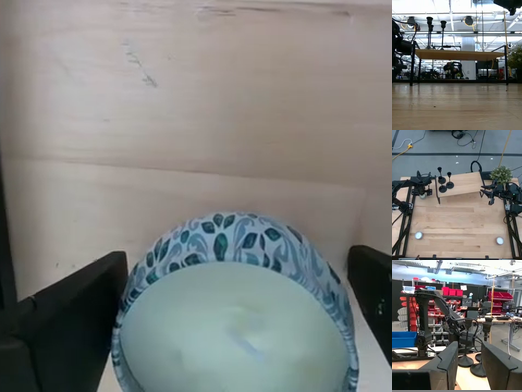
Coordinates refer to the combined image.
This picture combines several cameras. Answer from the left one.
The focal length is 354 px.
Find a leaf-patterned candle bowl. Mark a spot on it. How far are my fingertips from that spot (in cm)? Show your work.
Where the fingertips would meet: at (236, 261), depth: about 11.0 cm
Leaf-patterned candle bowl: at (233, 303), depth: about 8.4 cm
Ahead = object depth - fingertip depth = 8.4 - 11.0 = -2.6 cm
Right of the fingertips: about -0.3 cm
Down from the fingertips: about 0.6 cm
Total distance = sqrt(ahead^2 + right^2 + down^2) = sqrt((-2.6)^2 + (-0.3)^2 + 0.6^2) = 2.7 cm
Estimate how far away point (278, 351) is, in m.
0.09
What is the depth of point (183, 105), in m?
0.09
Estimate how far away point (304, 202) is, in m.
0.09
